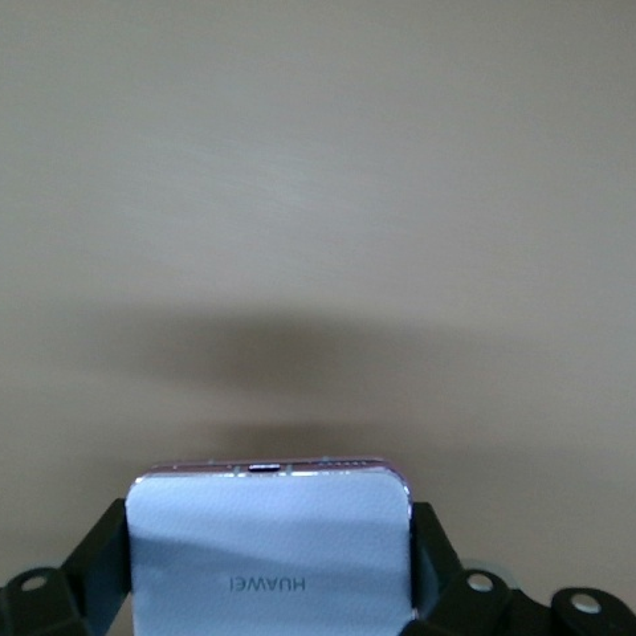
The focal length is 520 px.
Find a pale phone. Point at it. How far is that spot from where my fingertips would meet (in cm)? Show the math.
Where the fingertips would meet: pixel (272, 517), depth ≈ 16.4 cm
Pale phone: pixel (288, 546), depth ≈ 12.8 cm
Forward = object depth − fingertip depth = 12.8 − 16.4 = -3.6 cm
Right of the fingertips ≈ 0.6 cm
Down from the fingertips ≈ -0.6 cm
Total distance = √(forward² + right² + down²) = √((-3.6)² + 0.6² + (-0.6)²) = 3.7 cm
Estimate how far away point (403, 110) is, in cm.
21.8
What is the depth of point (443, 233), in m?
0.225
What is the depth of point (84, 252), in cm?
21.9
